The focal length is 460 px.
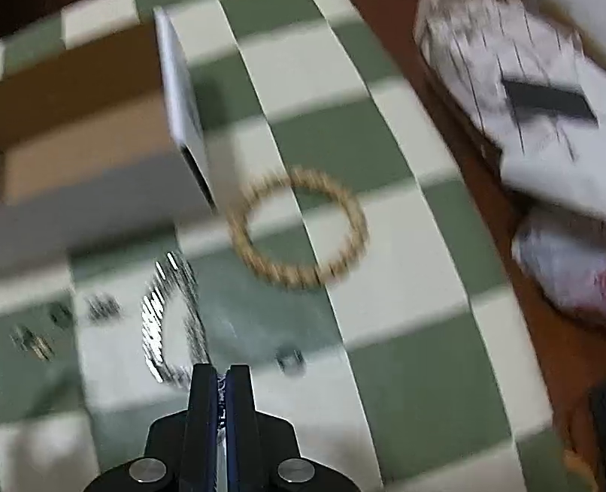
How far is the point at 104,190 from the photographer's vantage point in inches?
9.24

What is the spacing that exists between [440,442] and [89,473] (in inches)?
7.80

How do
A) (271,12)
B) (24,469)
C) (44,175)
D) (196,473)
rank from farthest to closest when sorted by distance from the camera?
(271,12)
(44,175)
(24,469)
(196,473)

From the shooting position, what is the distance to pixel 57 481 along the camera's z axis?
8.73 inches

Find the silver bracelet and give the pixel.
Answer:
[169, 319]

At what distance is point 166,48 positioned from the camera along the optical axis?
0.821 feet

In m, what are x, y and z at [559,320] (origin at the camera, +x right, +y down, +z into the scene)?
(0.428, 0.115, 0.672)

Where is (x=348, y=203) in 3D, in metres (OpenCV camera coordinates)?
(0.028, -0.026, 0.277)

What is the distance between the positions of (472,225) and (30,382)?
29.3cm

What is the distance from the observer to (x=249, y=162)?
29.9 cm

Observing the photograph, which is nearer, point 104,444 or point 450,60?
point 104,444

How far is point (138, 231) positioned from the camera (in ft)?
0.932

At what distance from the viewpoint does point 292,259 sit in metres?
0.270

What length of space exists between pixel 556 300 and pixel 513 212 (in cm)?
19.2

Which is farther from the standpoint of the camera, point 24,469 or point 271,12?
point 271,12

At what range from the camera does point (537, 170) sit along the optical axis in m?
0.551

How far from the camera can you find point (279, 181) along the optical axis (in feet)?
0.947

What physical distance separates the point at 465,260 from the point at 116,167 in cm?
20.1
